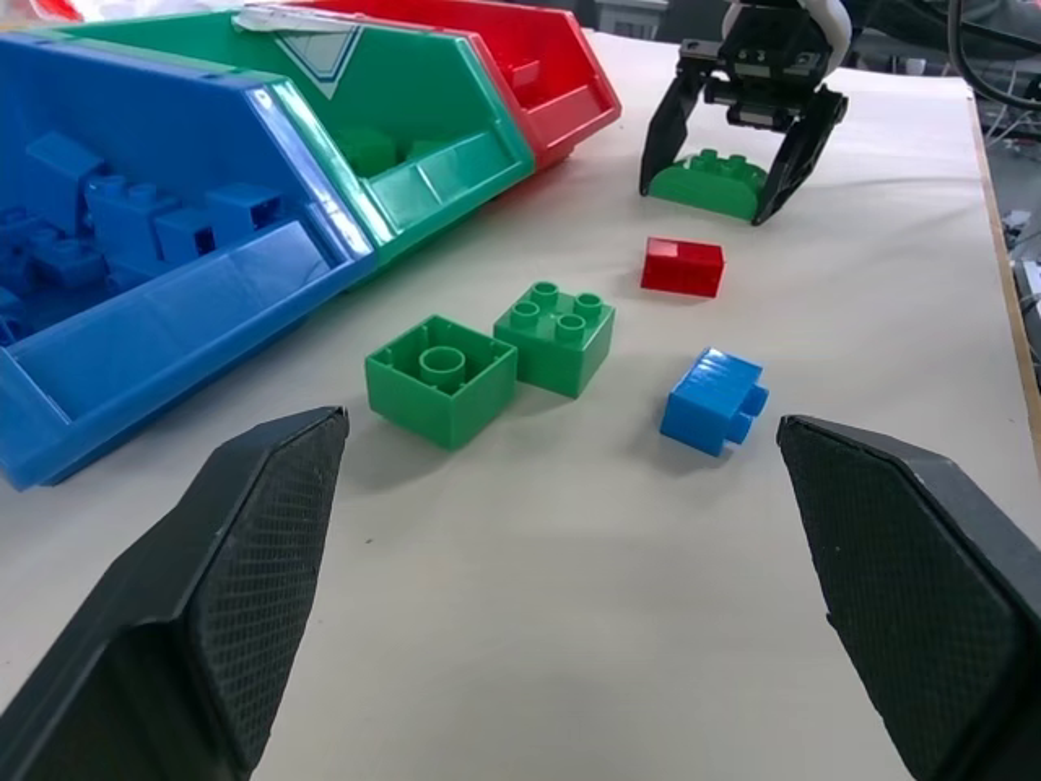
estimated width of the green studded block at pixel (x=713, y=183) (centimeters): 3
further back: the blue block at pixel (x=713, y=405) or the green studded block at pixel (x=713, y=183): green studded block
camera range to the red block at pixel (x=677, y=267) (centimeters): 26
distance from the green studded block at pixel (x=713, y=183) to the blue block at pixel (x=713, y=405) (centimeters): 19
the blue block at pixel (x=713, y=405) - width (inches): 1
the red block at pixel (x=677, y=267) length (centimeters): 3
